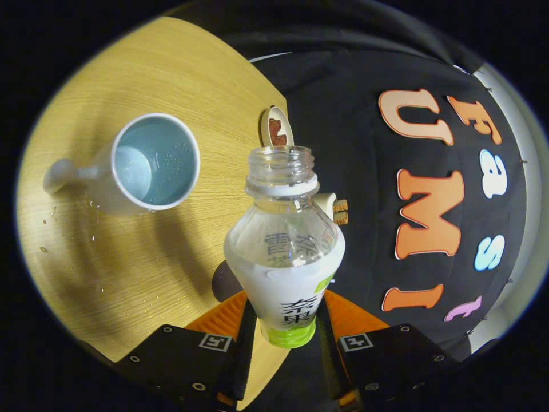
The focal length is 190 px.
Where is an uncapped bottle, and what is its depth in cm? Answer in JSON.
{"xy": [286, 252], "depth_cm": 7.6}
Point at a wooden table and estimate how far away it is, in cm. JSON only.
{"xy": [134, 274], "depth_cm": 15.9}
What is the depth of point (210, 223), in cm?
30.7
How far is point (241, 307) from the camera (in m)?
0.110
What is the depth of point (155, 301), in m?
0.176
